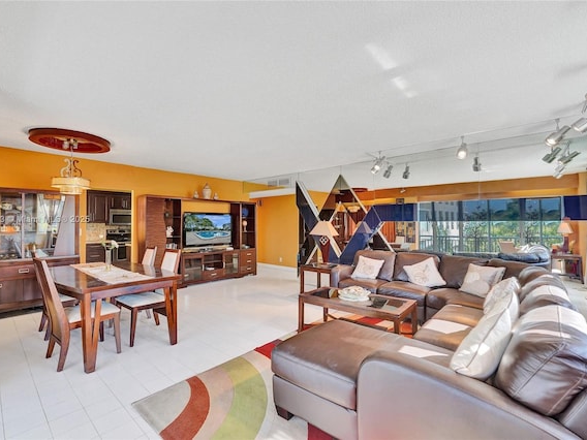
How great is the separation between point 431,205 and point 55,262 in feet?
19.5

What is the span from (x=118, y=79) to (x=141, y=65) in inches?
13.4

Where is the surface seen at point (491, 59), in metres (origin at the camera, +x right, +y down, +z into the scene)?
(1.39, -1.13, 2.09)

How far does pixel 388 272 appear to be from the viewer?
14.7ft

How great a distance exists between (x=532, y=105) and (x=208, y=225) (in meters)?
5.81

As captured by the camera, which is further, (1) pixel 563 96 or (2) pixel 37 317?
(2) pixel 37 317

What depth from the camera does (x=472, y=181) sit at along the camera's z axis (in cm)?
454

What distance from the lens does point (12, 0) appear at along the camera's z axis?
1499mm

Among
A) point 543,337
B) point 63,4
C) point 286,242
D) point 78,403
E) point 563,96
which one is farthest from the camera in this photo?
point 286,242

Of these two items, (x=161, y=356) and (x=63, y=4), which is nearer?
(x=63, y=4)

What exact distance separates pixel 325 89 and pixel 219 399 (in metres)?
2.61

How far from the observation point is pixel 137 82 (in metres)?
2.36

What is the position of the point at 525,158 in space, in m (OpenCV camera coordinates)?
(3.21, -0.85, 4.13)

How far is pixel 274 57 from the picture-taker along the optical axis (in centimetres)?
203

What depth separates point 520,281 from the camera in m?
3.09

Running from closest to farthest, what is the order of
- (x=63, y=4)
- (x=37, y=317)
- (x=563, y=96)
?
(x=63, y=4), (x=563, y=96), (x=37, y=317)

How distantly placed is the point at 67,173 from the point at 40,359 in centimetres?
288

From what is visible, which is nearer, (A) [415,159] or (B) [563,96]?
(B) [563,96]

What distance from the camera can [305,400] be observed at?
1821 mm

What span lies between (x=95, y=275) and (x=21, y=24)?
2.41 m

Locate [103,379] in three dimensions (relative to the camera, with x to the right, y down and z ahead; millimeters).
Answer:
(-1596, 1341, 2440)

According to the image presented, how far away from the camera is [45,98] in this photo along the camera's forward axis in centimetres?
265

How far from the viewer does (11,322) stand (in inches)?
148
